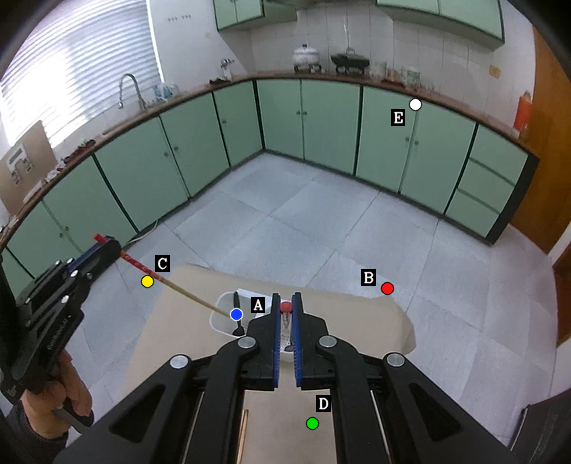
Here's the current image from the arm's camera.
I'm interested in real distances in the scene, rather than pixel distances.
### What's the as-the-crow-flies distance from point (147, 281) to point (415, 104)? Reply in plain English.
Between point (147, 281) and point (415, 104), the distance is 190.7 cm.

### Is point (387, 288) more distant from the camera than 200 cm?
Nope.

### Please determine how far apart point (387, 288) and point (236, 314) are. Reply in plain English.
Point (236, 314) lies at a distance from point (387, 288) of about 89.0 cm.

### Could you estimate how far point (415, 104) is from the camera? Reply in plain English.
Point (415, 104) lies at roughly 90.0 cm from the camera.

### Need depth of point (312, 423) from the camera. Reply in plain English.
The camera depth at point (312, 423) is 29.5 cm.

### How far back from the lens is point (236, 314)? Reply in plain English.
In this image, the depth of point (236, 314) is roughly 36.1 cm.

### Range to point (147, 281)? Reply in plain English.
Relative to the camera, point (147, 281) sits at a depth of 113.3 cm.

